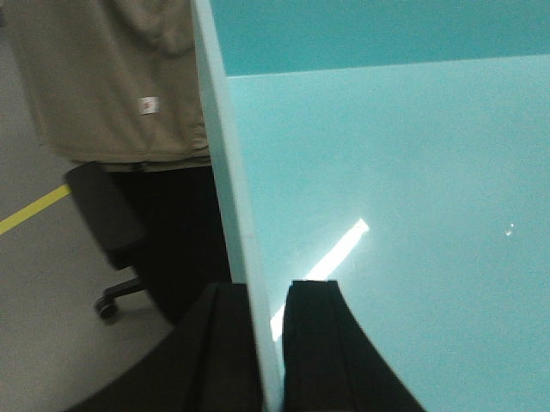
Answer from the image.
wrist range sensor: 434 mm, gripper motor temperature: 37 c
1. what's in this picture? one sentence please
a close-up of a smooth light turquoise surface with a raised edge, with dark gripper fingers at the bottom and a black office chair with a brownish jacket or cloth over it in the blurry background.
2. Depth estimate for the point at (370,70), please. Use inches.
about 9.7 inches
3. the depth at the point at (166,142) (inches)?
about 31.8 inches
4. Am I right that the blue bin near (388,215) is closer to the camera than the point at (140,381), or not? Reply YES or NO.
NO
5. Which is the more faraway one, the point at (98,287) or the point at (55,89)?
the point at (98,287)
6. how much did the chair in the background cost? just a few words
can't tell from the photo
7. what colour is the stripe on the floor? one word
yellow
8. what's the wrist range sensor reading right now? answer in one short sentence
the wrist range sensor reads 434 mm.
